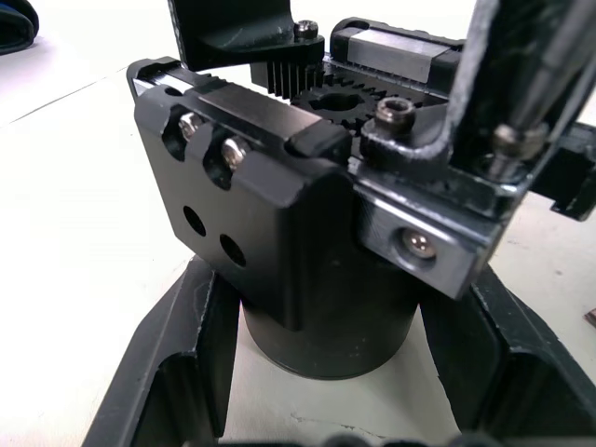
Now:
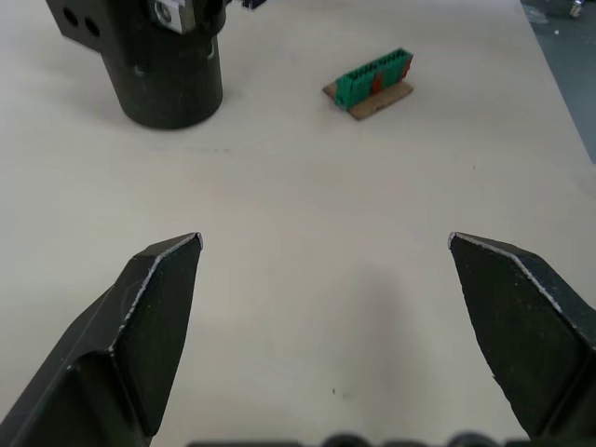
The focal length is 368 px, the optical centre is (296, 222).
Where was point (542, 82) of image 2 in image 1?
out of view
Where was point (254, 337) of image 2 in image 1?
out of view
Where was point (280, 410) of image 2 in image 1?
out of view
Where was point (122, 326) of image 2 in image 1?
on the gripper
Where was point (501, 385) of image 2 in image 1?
on the gripper
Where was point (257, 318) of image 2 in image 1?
out of view
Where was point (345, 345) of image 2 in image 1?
out of view
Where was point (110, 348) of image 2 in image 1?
on the gripper
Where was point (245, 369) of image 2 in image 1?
out of view
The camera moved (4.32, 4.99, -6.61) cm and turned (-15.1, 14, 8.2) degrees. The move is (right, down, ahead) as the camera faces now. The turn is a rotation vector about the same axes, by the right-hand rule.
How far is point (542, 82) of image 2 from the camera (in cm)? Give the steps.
In image 1: out of view, so can't triangulate
Depth: about 19.9 cm
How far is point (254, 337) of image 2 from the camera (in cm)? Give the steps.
In image 1: out of view, so can't triangulate
Depth: about 11.3 cm
